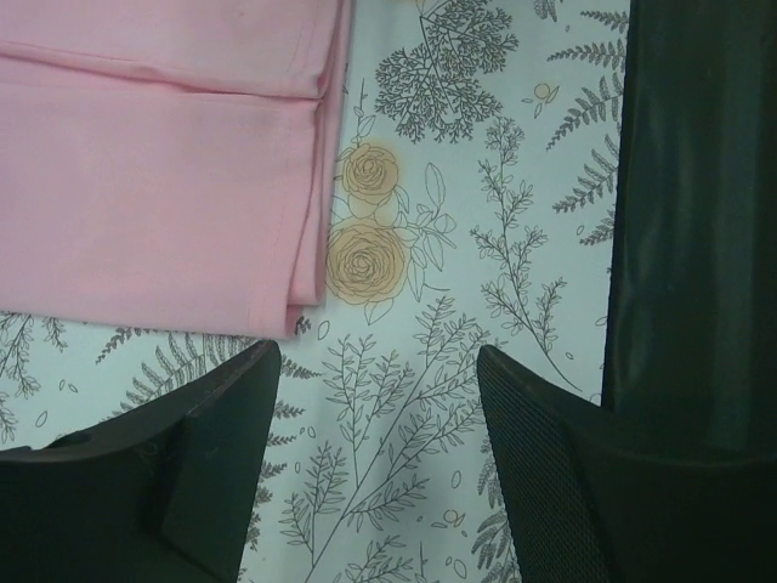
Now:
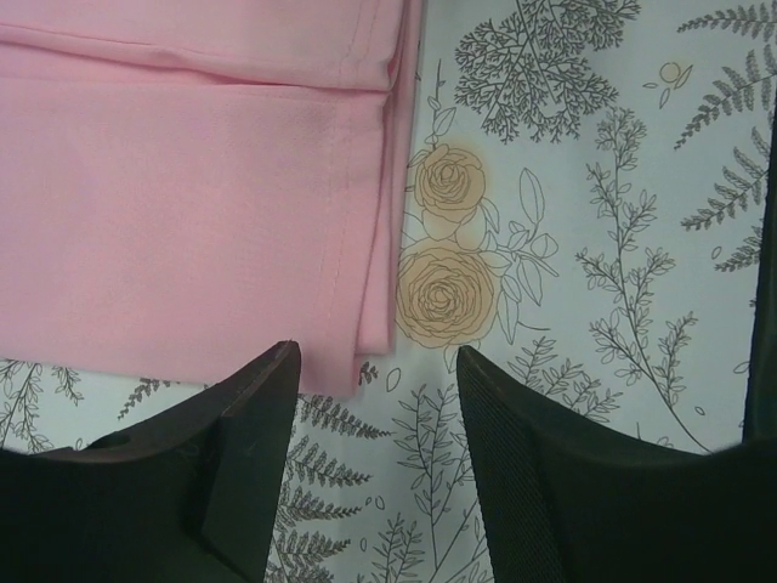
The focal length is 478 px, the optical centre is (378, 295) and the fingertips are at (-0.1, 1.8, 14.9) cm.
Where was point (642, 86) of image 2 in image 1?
[521, 101]
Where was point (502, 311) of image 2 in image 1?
[411, 275]
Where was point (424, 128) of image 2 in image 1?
[350, 130]
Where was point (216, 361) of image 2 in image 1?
[178, 313]
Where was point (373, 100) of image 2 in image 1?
[306, 105]
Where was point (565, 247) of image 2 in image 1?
[461, 224]
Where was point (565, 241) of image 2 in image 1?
[461, 220]
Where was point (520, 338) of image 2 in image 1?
[425, 297]
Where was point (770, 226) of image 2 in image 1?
[621, 210]
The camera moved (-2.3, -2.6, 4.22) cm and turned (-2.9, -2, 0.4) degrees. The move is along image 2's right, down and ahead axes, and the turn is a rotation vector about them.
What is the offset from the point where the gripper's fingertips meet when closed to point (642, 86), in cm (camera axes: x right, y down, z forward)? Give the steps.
In image 1: (521, 101)
Lens distortion: small
Corrected for the turn = (521, 101) rotated by (2.9, 2, -0.4) degrees = (541, 69)
Disparity in x = 541 - 642 = -101 px
Pixels from centre = 541 - 378 = 163 px
Depth = (focal length * move right - pixels from centre * move ahead) / disparity = (478 * (-2.3) - 163 * 4.22) / (-101) = (-1099.4 - 687.86) / (-101) = -1787.26 / (-101) = 17.7 cm
Right of the camera: about 9.9 cm
Down from the camera: about -7.9 cm
From the fingertips = (right, down, depth) - fingertips = (9.9, -7.9, 17.7) - (-0.1, 1.8, 14.9) = (10.0, -9.7, 2.8) cm
If I closed now, would that point be between the fingertips? no
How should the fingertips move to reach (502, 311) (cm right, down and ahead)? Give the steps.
In image 1: (411, 275)
Lens distortion: small
Corrected for the turn = (411, 275) rotated by (2.9, 2, -0.4) degrees = (428, 250)
Disparity in x = 428 - 502 = -74 px
Pixels from centre = 428 - 378 = 50 px
Depth = (focal length * move right - pixels from centre * move ahead) / disparity = (478 * (-2.3) - 50 * 4.22) / (-74) = (-1099.4 - 211) / (-74) = -1310.4 / (-74) = 17.7 cm
Right of the camera = (x - centre x) * depth / focal length = (502 - 378) * 17.7 / 478 = 4.6 cm
Down from the camera = (y - centre y) * depth / focal length = (311 - 295) * 17.7 / 478 = 0.6 cm
From the fingertips = (right, down, depth) - fingertips = (4.6, 0.6, 17.7) - (-0.1, 1.8, 14.9) = (4.7, -1.2, 2.8) cm
If I closed now, would that point be between the fingertips? no
